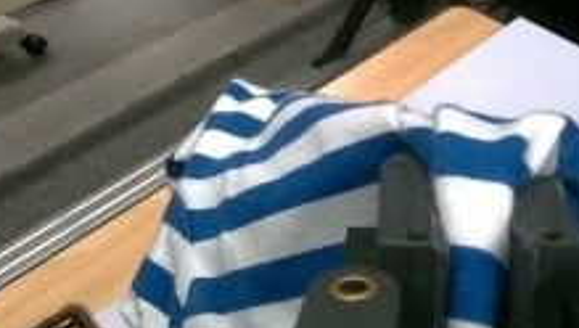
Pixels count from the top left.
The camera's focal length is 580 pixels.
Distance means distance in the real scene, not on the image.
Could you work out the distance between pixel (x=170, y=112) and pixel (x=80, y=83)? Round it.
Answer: approx. 30 centimeters
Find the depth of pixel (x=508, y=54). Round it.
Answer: approx. 69 centimeters
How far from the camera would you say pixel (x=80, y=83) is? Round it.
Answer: approx. 172 centimeters
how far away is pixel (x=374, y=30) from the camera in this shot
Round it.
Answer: approx. 180 centimeters
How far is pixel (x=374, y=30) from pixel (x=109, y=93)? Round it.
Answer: approx. 79 centimeters
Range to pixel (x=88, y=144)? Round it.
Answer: approx. 155 centimeters
